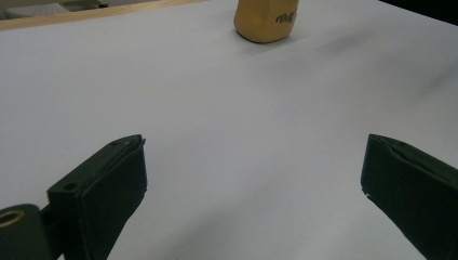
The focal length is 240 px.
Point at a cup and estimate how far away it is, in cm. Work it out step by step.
Pixel: (265, 22)
Endpoints: (233, 21), (294, 21)
Apparent size = 294 - 233 = 61 px
Real size ≈ 8.1 cm
Distance from the camera = focal length · real size / apparent size = 240 · 8.1 / 61 = 31.9 cm
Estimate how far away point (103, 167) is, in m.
0.066
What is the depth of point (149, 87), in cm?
22.8
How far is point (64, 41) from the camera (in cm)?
27.3
